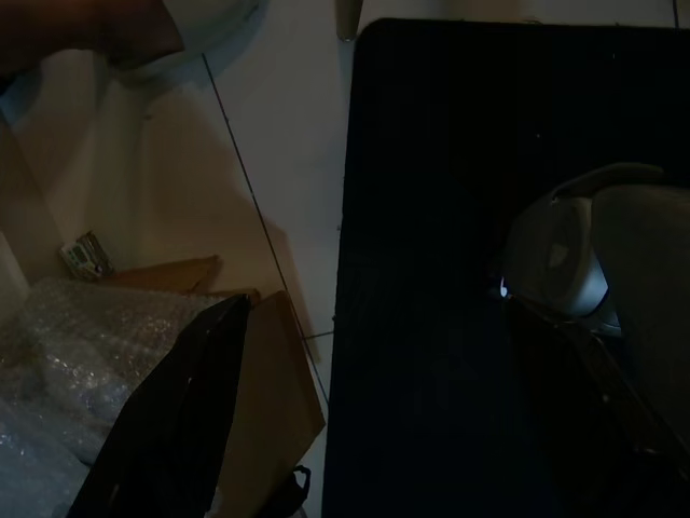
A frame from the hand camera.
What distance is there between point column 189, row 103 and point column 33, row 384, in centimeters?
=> About 44.5 centimetres
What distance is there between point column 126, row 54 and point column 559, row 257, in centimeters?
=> About 62.2 centimetres
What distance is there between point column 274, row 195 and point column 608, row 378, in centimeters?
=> About 63.8 centimetres
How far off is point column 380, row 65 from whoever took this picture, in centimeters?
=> About 58.7 centimetres
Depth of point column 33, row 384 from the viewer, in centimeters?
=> About 38.7 centimetres
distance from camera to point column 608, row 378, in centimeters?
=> About 7.2 centimetres
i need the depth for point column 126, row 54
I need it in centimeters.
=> About 60.3 centimetres
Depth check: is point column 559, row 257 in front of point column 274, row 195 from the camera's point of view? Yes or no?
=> Yes
